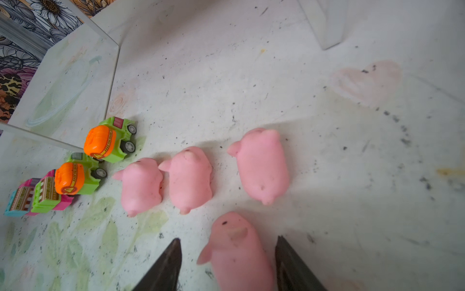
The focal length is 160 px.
[request] Does the pink pig at (257, 152) have a width larger than 2 in?
[reply] No
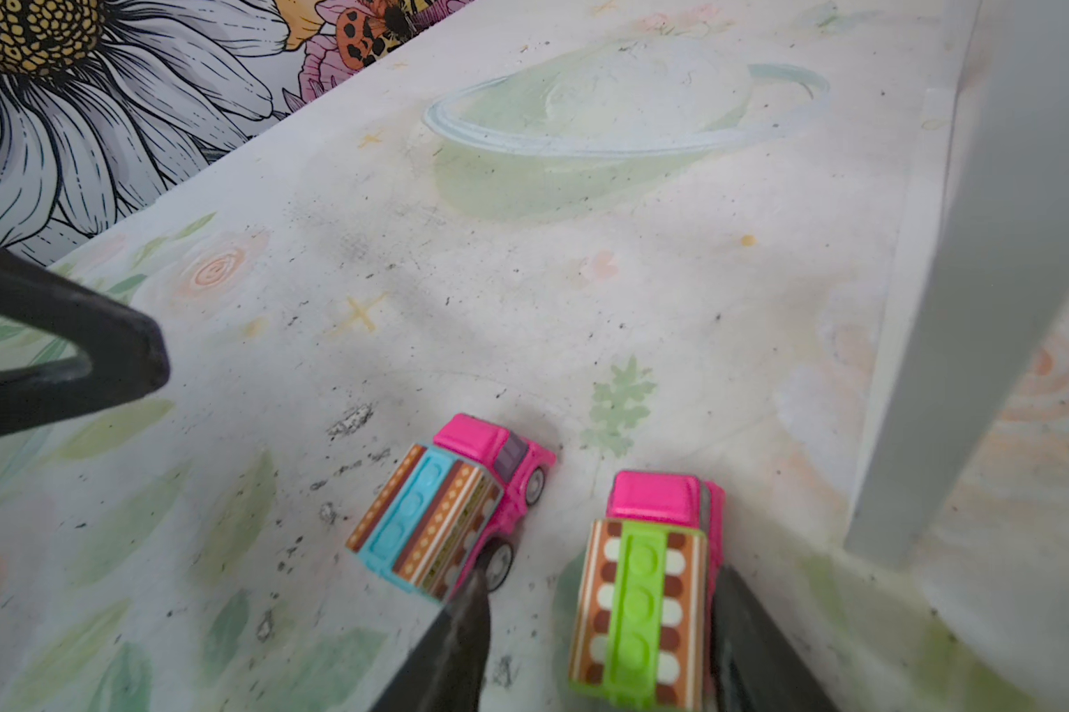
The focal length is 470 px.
[request] Does the car at (466, 485) have a width larger than 0.68 in?
[reply] Yes
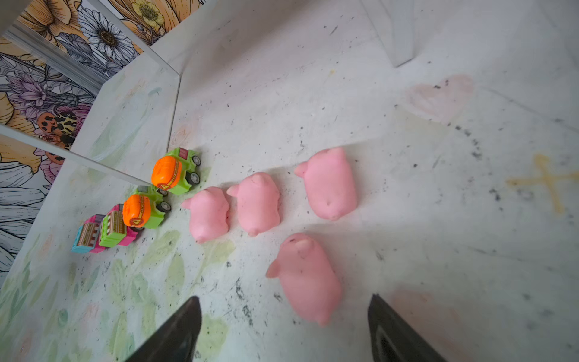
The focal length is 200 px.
[request] Does the placed pig at (256, 192) have a width larger than 0.9 in?
[reply] Yes
